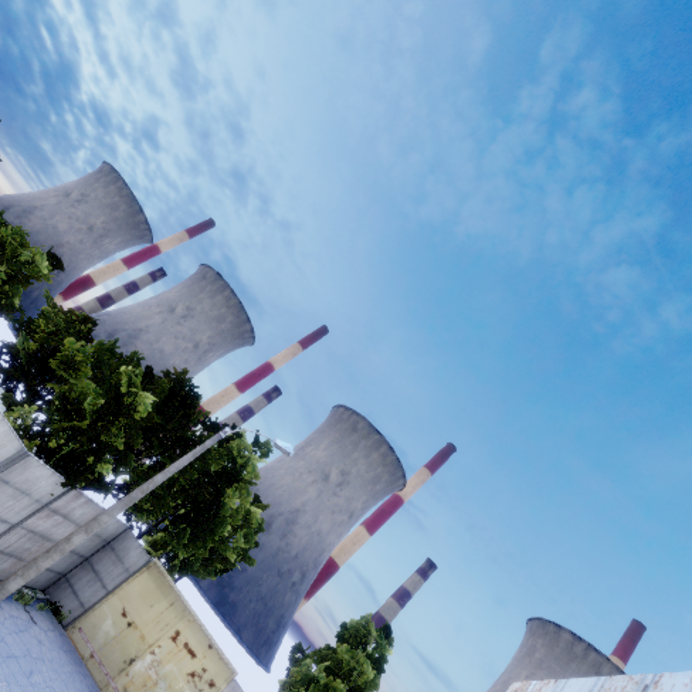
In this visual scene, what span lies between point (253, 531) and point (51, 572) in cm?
1772

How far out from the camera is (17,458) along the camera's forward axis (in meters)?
12.4

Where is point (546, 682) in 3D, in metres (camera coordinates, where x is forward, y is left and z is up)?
(5.87, -2.80, -4.72)

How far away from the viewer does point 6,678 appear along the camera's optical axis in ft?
38.6

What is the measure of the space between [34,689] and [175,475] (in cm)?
774

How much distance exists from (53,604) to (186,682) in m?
6.12

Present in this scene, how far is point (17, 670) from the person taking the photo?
12501mm

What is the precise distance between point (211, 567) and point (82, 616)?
1487 centimetres

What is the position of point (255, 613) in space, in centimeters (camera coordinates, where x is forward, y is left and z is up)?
(7230, 1491, -4491)

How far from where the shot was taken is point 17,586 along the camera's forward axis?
1406 cm

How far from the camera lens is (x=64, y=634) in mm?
16750

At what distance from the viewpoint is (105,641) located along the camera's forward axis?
16894 millimetres

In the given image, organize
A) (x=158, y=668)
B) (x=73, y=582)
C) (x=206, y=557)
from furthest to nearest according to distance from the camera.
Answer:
(x=206, y=557) > (x=73, y=582) > (x=158, y=668)

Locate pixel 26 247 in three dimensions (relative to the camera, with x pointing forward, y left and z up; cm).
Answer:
(1955, 1318, 391)

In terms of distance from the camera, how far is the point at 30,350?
1838cm

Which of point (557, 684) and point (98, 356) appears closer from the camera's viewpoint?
point (557, 684)

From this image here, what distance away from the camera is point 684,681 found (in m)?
3.87

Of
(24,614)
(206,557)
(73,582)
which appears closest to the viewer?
(24,614)

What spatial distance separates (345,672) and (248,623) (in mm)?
57103

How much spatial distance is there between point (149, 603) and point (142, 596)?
422 mm

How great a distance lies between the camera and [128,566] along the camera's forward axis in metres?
18.5

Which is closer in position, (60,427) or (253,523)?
(60,427)

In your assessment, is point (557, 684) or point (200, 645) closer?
point (557, 684)
